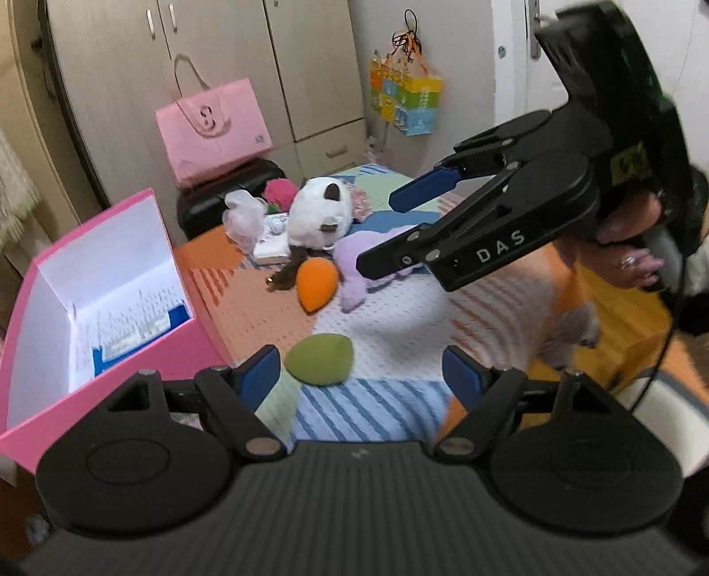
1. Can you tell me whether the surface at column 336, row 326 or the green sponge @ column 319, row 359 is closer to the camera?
The green sponge @ column 319, row 359 sits closer.
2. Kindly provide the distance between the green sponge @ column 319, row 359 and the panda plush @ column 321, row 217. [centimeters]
About 15.3 cm, straight-line.
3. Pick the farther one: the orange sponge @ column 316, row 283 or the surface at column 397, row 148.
I'd go with the surface at column 397, row 148.
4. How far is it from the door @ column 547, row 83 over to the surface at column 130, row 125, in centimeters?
Roughly 128.9 cm.
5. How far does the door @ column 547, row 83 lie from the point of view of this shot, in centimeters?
78.1 cm.
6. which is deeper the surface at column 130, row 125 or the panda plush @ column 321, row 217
The surface at column 130, row 125 is further away.
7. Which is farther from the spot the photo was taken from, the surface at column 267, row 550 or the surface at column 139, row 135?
The surface at column 139, row 135 sits farther back.
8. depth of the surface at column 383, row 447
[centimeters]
About 6.0 cm from the camera.
